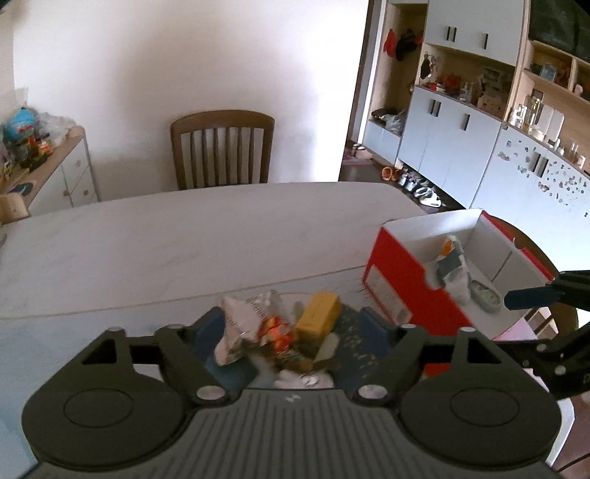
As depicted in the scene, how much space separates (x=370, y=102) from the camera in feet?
8.61

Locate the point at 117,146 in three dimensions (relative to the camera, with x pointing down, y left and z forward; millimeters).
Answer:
(-418, 753, 945)

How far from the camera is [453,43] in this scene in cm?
150.5

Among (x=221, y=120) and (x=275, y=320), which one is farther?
(x=221, y=120)

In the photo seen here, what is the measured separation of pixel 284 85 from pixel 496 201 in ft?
5.39

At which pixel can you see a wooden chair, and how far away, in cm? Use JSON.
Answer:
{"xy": [223, 147], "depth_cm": 113.9}

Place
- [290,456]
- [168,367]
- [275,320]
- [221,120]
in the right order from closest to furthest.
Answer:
[290,456]
[168,367]
[275,320]
[221,120]

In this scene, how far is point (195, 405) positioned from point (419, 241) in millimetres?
422

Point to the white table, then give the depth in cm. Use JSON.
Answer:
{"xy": [184, 236], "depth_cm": 45.0}

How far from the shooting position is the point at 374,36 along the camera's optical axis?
2.20 meters

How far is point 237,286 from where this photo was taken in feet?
1.26

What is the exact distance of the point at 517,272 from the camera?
376 mm

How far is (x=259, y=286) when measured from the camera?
38.9 centimetres

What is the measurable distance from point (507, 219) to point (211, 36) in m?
2.08

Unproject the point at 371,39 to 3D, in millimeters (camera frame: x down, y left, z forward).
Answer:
(-2179, -814, 2243)

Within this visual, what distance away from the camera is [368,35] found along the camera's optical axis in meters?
2.25

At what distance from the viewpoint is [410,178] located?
7.465 ft

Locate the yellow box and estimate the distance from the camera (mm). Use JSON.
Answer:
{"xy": [317, 313], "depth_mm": 322}

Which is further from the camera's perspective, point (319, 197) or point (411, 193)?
point (411, 193)

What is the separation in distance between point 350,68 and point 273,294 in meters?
1.20
